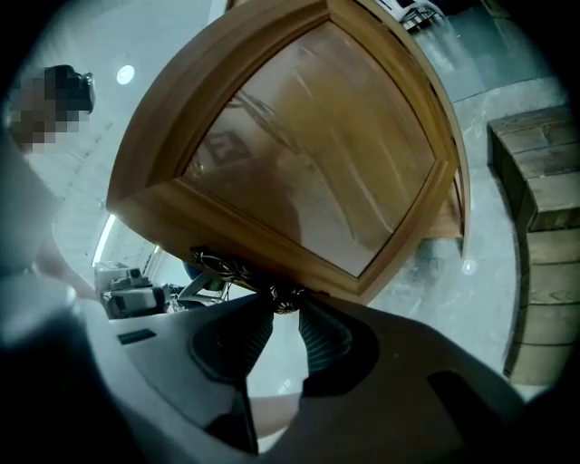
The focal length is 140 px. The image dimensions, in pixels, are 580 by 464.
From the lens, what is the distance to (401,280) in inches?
15.98

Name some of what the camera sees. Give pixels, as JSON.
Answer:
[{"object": "dark ornate handle", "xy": [221, 266]}]

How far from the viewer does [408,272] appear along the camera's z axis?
39.8 cm
